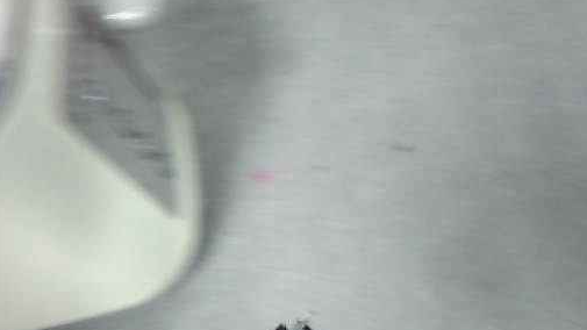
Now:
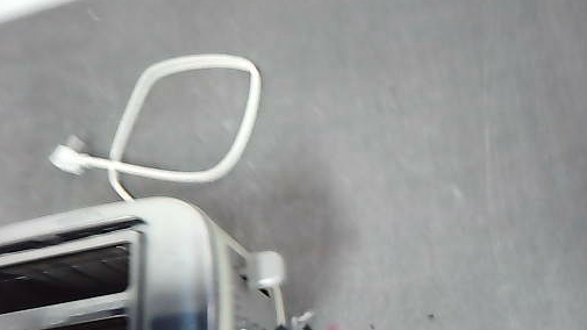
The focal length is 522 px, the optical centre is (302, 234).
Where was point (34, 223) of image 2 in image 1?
out of view
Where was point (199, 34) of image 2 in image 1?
out of view
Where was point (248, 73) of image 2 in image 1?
out of view
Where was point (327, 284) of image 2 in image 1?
[253, 118]
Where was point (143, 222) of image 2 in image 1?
out of view
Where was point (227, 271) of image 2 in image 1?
out of view
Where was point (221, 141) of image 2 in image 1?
out of view
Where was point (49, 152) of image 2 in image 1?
out of view
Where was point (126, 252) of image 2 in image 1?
out of view
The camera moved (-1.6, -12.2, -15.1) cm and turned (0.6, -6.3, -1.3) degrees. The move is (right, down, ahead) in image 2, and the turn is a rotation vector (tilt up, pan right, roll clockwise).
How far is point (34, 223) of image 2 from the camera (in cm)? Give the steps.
Match in image 1: out of view, so can't triangulate
Depth by eye ≈ 38.3 cm
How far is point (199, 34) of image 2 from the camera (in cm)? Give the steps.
Match in image 1: out of view, so can't triangulate
Depth by eye ≈ 65.7 cm
